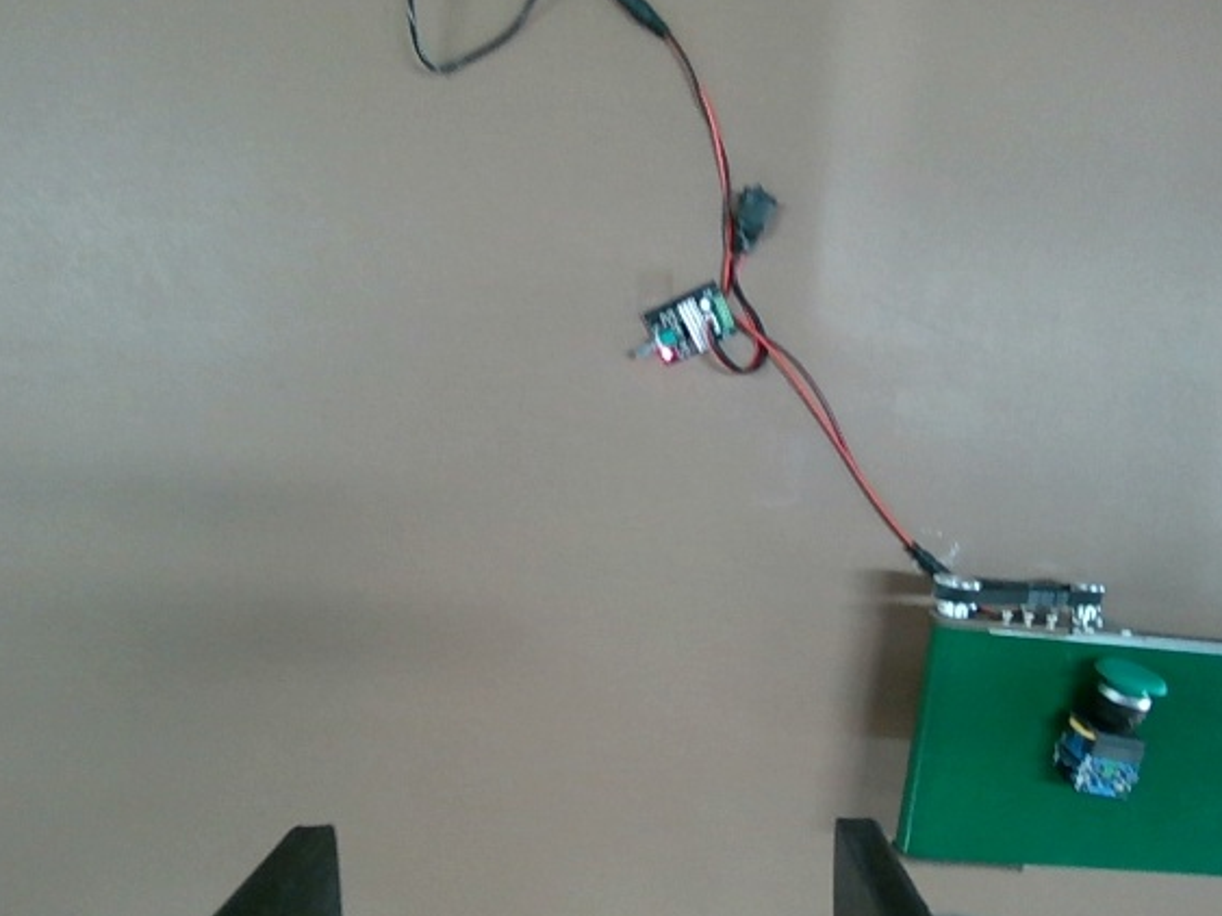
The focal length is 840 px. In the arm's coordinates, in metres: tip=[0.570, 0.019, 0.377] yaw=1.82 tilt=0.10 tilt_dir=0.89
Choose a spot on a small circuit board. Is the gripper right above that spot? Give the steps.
Small circuit board: at (693, 320)
Where the gripper would land: (594, 523)
Gap right in the image ≈ 0.064 m
Gap up in the image ≈ 0.126 m
Image right, in the arm's axes = (cos(yaw), sin(yaw)) = (cos(1.82), sin(1.82)) = (-0.247, 0.969)
Image up, in the arm's axes = (-sin(yaw), cos(yaw)) = (-0.969, -0.247)
Move = gap right × image right + gap up × image up = 0.064 × (-0.247, 0.969) + 0.126 × (-0.969, -0.247) = (-0.138, 0.031) m
Goal = tip + move = (0.570, 0.019) + (-0.138, 0.031) = (0.432, 0.050) m
Distance to move = √((-0.138)² + 0.031²) = 0.141 m
Lined up (within 0.02 m)? 0.141 ≥ 0.02, so no
